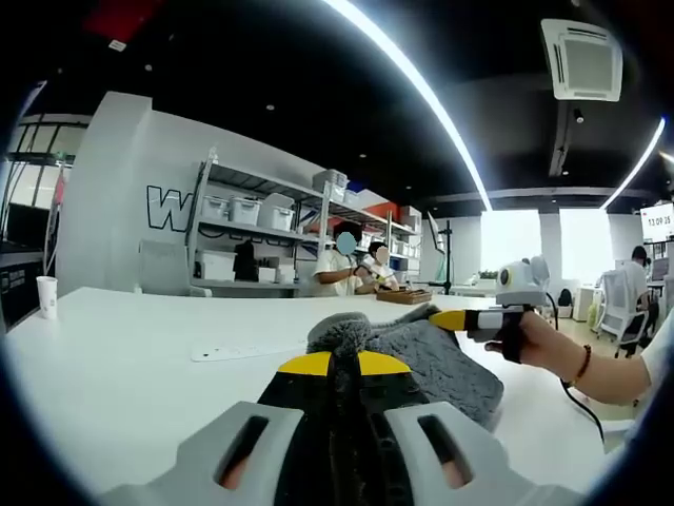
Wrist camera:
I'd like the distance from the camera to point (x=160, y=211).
1.80 m

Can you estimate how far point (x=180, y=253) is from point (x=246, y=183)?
1.18 m

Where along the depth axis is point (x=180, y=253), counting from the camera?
1.48 m

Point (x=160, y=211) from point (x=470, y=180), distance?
5.14 m

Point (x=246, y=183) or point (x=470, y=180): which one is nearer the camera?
point (x=246, y=183)

